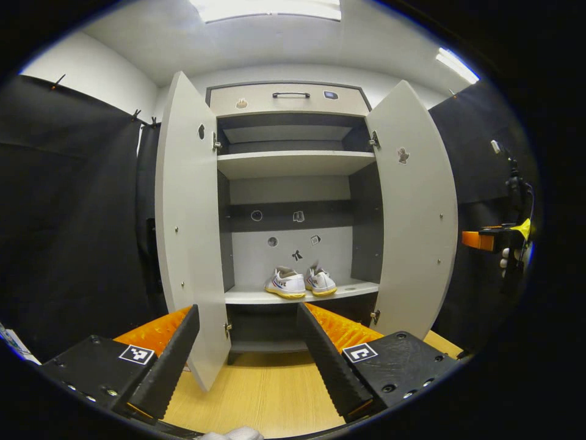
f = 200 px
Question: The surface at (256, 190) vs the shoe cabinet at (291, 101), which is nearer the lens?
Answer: the shoe cabinet at (291, 101)

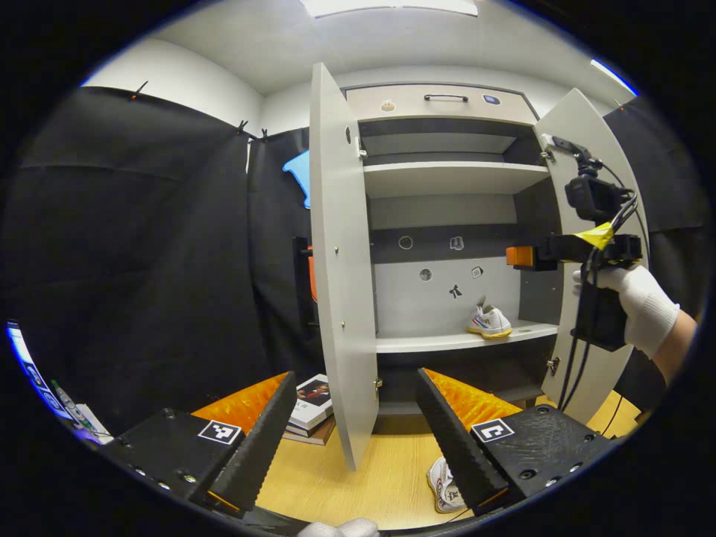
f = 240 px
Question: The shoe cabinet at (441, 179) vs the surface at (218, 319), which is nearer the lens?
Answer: the shoe cabinet at (441, 179)

